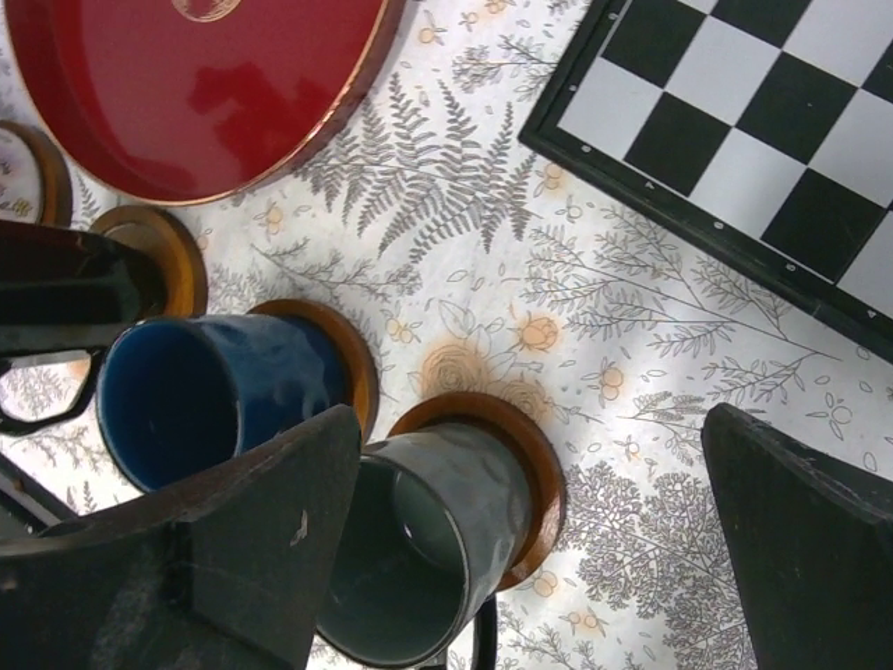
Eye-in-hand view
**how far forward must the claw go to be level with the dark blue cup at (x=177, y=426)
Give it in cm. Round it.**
9cm

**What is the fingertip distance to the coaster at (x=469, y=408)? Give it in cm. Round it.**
18cm

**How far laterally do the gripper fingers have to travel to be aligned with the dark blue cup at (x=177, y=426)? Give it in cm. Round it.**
19cm to the left

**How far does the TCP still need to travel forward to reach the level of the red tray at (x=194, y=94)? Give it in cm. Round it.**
28cm

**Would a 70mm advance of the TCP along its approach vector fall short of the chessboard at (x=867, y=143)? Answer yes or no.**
yes

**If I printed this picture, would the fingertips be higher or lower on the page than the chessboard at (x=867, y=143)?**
lower

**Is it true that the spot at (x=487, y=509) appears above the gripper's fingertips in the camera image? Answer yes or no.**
no

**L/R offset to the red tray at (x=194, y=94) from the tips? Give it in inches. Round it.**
8in to the left

